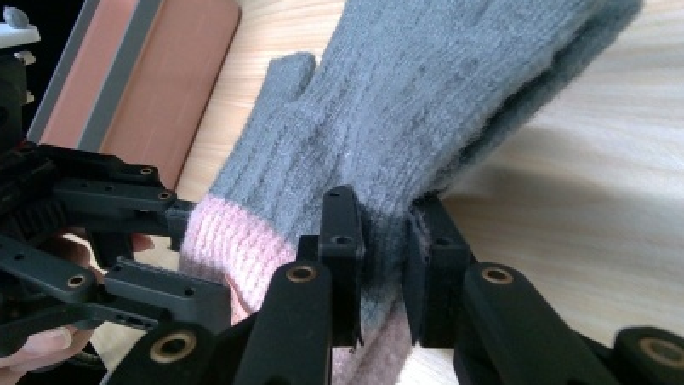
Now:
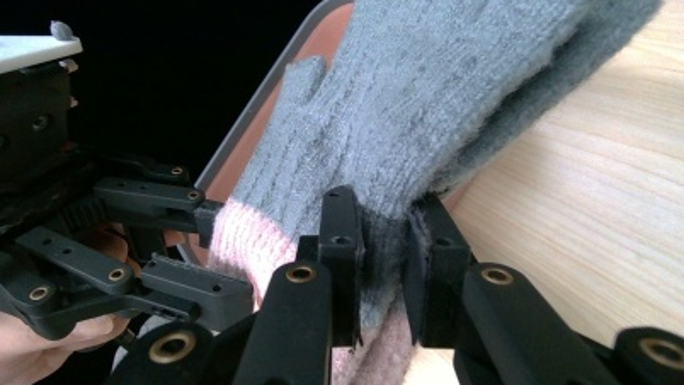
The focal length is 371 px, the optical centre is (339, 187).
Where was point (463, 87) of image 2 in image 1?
moved
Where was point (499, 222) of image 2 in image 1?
[236, 82]
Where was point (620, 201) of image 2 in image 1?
[289, 31]
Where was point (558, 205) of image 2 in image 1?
[262, 52]
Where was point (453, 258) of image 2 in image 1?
on the gripper
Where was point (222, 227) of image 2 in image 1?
moved
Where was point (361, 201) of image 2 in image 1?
moved
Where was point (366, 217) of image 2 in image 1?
moved
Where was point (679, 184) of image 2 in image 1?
[313, 5]
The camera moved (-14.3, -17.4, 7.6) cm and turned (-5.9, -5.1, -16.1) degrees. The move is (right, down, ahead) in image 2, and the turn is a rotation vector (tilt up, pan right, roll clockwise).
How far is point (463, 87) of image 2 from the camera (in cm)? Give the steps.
Match in image 1: it moved, so can't triangulate
Depth by eye ≈ 9.1 cm
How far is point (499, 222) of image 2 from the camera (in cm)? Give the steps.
Match in image 1: (236, 82)
Lens distortion: small
Corrected for the turn = (236, 82) rotated by (5.9, 5.1, 16.1) degrees = (306, 21)
Shift in y = 21 − 222 = -201 px
Pixels from centre = 21 − 187 = -166 px
Depth = (focal length × move down − pixels from centre × move ahead) / shift = (371 × (-17.4) − (-166) × 7.6) / (-201) = (-6455.4 − (-1261.6)) / (-201) = -5193.8 / (-201) = 25.8 cm
